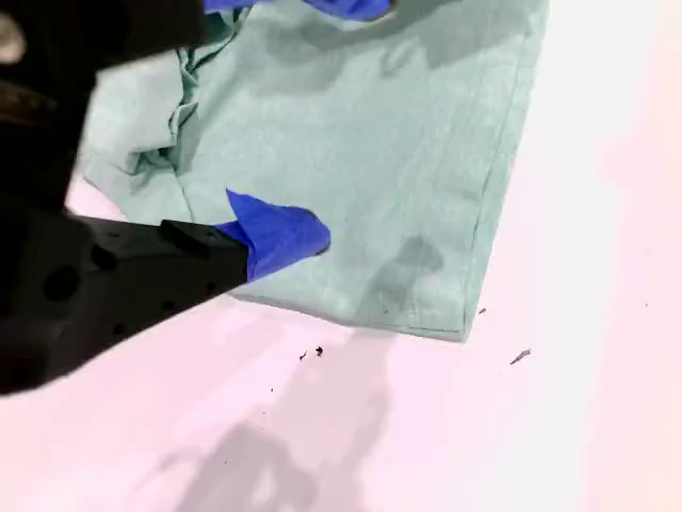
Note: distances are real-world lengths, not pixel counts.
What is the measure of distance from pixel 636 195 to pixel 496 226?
4.0 cm

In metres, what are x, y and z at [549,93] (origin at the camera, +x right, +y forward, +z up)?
(0.062, 0.156, 0.056)

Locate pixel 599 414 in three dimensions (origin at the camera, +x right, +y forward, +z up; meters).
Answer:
(0.062, 0.123, -0.049)

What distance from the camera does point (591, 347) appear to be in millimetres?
129

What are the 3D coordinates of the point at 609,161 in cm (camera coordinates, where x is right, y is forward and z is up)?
(7.5, 14.3, 2.8)

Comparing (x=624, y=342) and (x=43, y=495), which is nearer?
(x=624, y=342)

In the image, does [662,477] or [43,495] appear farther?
[43,495]

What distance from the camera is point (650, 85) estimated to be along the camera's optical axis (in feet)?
0.476

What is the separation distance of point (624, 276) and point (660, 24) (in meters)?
0.091

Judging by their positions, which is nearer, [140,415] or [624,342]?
[624,342]

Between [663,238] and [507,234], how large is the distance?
41 mm

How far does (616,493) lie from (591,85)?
0.130 meters

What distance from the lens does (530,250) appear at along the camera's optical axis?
5.62 inches

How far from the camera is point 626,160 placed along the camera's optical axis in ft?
0.462

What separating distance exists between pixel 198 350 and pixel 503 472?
0.114 metres

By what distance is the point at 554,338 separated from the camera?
13.3cm

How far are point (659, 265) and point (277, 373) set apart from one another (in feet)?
0.406

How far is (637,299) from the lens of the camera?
0.128 metres

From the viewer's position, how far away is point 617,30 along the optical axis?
0.501ft

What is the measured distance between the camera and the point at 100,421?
0.179 m

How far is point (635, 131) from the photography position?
0.467 ft
